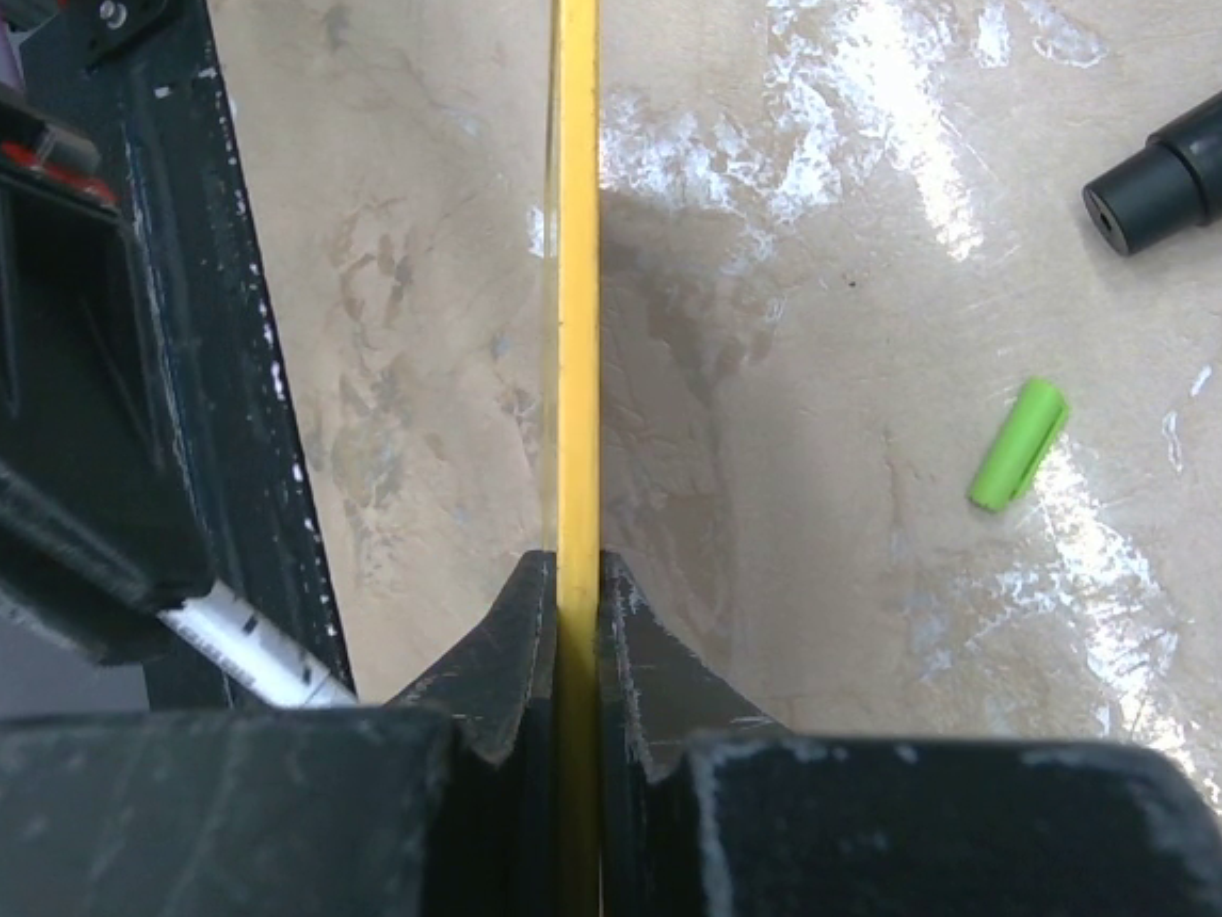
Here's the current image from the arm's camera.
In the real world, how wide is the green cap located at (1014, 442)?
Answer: 17 mm
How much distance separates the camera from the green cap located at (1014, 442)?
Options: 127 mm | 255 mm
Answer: 255 mm
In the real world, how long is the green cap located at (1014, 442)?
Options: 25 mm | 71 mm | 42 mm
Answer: 42 mm
